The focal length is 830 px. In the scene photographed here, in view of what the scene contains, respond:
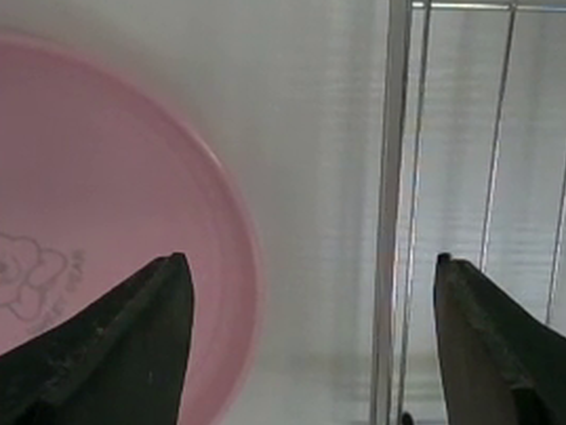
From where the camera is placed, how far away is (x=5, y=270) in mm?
333

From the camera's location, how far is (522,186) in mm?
335

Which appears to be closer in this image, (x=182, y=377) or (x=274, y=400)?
(x=182, y=377)

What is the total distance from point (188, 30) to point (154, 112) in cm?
3.3

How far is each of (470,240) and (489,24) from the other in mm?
91

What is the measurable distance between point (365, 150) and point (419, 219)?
0.04 m

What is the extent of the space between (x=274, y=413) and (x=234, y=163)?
11.7 cm

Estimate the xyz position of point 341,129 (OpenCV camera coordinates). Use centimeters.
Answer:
(2.3, -3.3, 32.1)

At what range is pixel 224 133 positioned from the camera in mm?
319

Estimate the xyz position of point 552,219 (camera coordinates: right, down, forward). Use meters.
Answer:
(0.114, 0.003, 0.341)

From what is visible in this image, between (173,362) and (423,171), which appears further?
(423,171)

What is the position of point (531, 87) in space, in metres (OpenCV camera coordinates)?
(0.099, -0.050, 0.319)

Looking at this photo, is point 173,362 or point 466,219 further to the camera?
point 466,219

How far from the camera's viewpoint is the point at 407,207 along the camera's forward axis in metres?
0.34

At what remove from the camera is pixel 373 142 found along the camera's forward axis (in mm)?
324

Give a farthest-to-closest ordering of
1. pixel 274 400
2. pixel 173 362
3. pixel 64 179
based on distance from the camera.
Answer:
pixel 274 400 → pixel 64 179 → pixel 173 362

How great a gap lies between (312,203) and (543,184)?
0.10 metres

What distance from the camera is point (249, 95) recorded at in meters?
0.31

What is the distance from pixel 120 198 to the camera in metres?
0.33

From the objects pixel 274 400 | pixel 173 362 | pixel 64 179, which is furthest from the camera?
pixel 274 400

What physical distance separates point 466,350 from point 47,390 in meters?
0.05

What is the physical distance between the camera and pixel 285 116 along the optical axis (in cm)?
31.8

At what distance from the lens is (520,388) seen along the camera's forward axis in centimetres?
8.3
